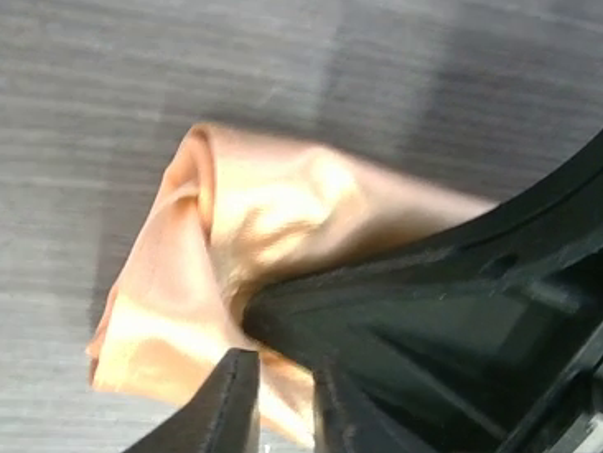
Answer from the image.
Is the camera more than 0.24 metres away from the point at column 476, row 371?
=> Nope.
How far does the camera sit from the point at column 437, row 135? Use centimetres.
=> 20.1 centimetres.
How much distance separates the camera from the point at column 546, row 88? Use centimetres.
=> 20.4 centimetres.
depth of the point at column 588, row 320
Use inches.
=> 5.3 inches.
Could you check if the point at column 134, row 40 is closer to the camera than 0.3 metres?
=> Yep.
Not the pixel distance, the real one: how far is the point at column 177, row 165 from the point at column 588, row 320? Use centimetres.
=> 10.9 centimetres.
